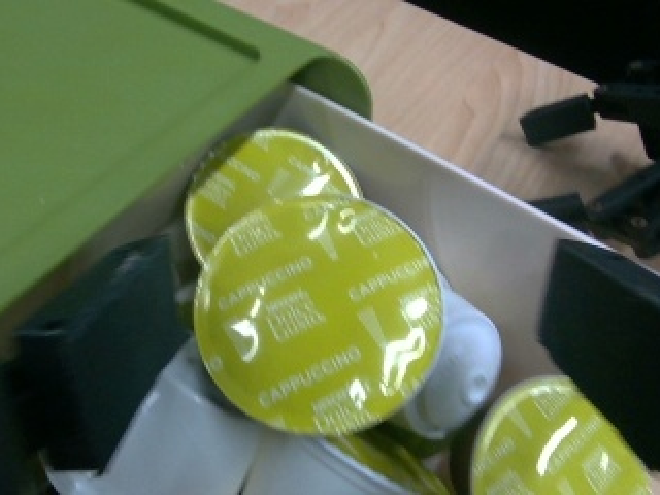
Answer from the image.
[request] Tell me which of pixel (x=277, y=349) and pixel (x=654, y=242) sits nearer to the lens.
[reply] pixel (x=277, y=349)
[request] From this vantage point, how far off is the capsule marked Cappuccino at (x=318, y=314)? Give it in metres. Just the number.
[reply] 0.093
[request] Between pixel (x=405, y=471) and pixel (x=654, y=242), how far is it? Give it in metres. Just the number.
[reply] 0.166
